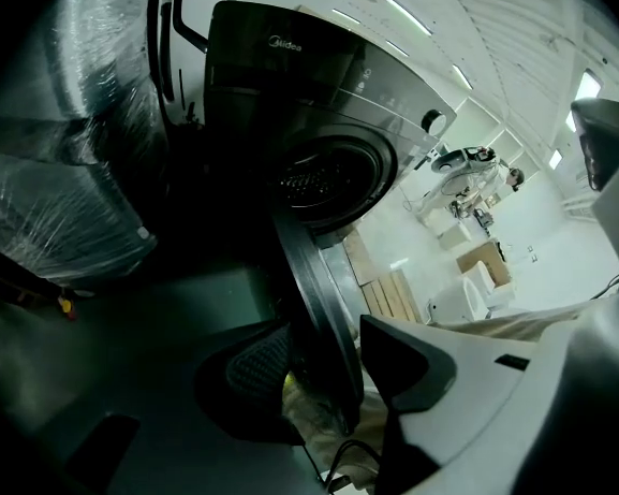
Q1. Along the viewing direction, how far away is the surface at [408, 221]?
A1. approx. 1.87 metres

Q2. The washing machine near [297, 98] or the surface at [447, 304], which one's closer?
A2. the washing machine near [297, 98]

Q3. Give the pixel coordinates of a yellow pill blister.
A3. no yellow pill blister visible

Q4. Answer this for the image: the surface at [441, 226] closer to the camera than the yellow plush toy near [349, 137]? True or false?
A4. no yellow plush toy in this image

